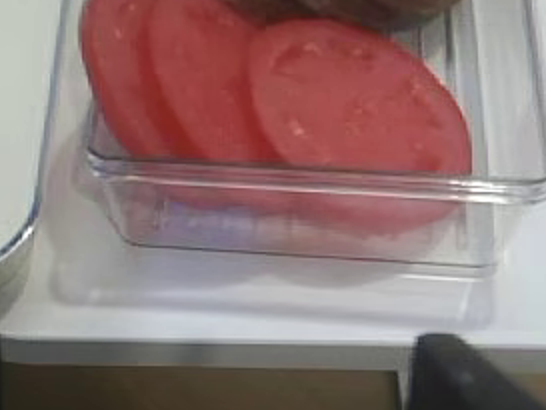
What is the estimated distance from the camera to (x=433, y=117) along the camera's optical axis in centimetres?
33.3

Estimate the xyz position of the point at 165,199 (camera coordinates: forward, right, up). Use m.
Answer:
(0.287, -0.032, 0.002)

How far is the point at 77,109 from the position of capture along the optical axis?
0.34 m

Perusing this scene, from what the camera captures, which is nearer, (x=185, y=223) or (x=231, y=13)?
(x=185, y=223)

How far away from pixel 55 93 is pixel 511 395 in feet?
0.82

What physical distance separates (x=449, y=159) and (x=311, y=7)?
70 mm

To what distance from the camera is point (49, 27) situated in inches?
14.46

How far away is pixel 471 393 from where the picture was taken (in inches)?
3.99

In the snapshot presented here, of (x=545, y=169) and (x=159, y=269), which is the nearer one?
(x=545, y=169)

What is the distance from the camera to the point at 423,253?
31.2cm

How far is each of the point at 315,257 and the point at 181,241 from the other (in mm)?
43

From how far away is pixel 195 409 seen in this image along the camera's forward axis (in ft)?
3.88

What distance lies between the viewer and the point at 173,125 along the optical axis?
0.913 feet

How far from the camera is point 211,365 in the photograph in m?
0.30

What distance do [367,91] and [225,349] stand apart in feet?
0.33

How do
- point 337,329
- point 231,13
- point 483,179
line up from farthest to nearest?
point 231,13 > point 337,329 > point 483,179

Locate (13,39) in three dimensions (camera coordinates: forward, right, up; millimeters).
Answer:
(363, -98, 63)

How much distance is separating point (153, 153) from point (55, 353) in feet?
0.24

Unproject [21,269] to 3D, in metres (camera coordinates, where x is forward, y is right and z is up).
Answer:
(0.298, -0.078, -0.020)

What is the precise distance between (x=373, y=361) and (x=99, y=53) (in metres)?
0.12

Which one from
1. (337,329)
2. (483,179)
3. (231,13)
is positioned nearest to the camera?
(483,179)

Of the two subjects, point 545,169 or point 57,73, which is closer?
point 545,169

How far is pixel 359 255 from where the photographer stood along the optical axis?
0.31m
